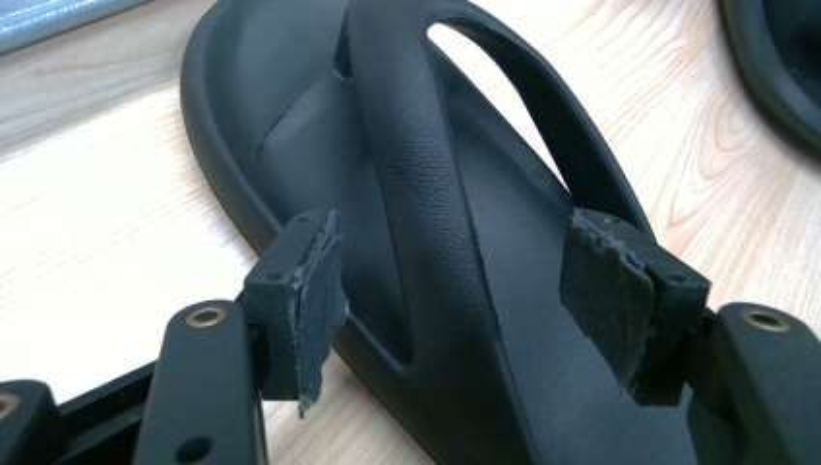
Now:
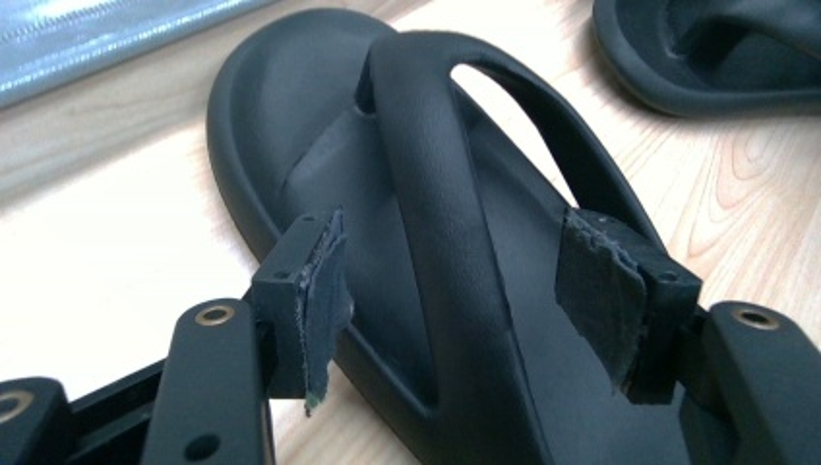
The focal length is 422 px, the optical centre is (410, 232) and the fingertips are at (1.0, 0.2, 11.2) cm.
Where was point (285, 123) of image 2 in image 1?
[262, 85]
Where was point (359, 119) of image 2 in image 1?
[337, 82]
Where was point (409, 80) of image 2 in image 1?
[387, 44]
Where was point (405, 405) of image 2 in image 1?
[385, 366]
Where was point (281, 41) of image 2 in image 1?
[257, 2]
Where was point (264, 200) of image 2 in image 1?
[240, 163]
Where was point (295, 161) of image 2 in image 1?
[272, 124]
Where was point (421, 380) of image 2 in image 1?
[396, 340]
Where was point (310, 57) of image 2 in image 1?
[287, 17]
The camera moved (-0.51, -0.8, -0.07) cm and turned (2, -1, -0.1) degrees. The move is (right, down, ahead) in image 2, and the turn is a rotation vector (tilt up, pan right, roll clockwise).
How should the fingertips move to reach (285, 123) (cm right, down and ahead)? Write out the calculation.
Match in image 1: (262, 85)
Lens distortion: small
With the camera's turn undone = (262, 85) rotated by (-2, 1, 0.1) degrees = (272, 102)
Parallax in y = 102 − 123 = -21 px
Pixels from centre = 102 − 232 = -130 px
Depth = (focal length × move down − pixels from centre × move ahead) / parallax = (422 × (-0.8) − (-130) × (-0.07)) / (-21) = (-337.6 − 9.1) / (-21) = -346.7 / (-21) = 16.5 cm
Right of the camera = (x − centre x) × depth / focal length = (285 − 410) × 16.5 / 422 = -4.9 cm
Down from the camera = (y − centre y) × depth / focal length = (123 − 232) × 16.5 / 422 = -4.3 cm
From the fingertips = (right, down, depth) − fingertips = (-4.9, -4.3, 16.5) − (1.0, 0.2, 11.2) = (-5.9, -4.5, 5.3) cm
Between the fingers? no
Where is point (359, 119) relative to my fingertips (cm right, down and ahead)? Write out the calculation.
Match in image 1: (337, 82)
Lens distortion: small
With the camera's turn undone = (337, 82) rotated by (-2, 1, 0.1) degrees = (346, 99)
Parallax in y = 99 − 119 = -20 px
Pixels from centre = 99 − 232 = -133 px
Depth = (focal length × move down − pixels from centre × move ahead) / parallax = (422 × (-0.8) − (-133) × (-0.07)) / (-20) = (-337.6 − 9.31) / (-20) = -346.91 / (-20) = 17.3 cm
Right of the camera = (x − centre x) × depth / focal length = (359 − 410) × 17.3 / 422 = -2.1 cm
Down from the camera = (y − centre y) × depth / focal length = (119 − 232) × 17.3 / 422 = -4.6 cm
From the fingertips = (right, down, depth) − fingertips = (-2.1, -4.6, 17.3) − (1.0, 0.2, 11.2) = (-3.1, -4.8, 6.1) cm
Between the fingers? no
